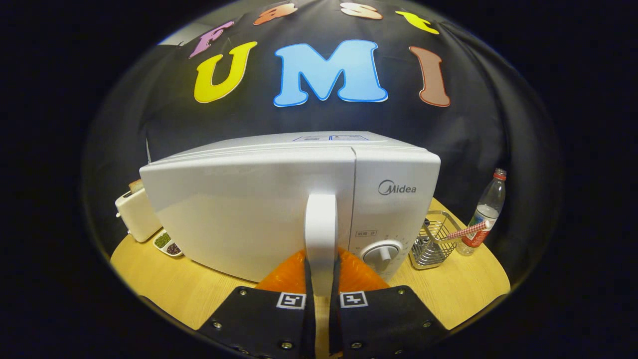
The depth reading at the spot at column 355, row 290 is 0.078m.
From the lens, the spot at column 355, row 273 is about 0.097m away.
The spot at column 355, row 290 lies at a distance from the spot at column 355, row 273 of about 0.019m.
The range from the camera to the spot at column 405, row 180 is 0.106m.
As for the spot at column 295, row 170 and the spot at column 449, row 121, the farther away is the spot at column 449, row 121.
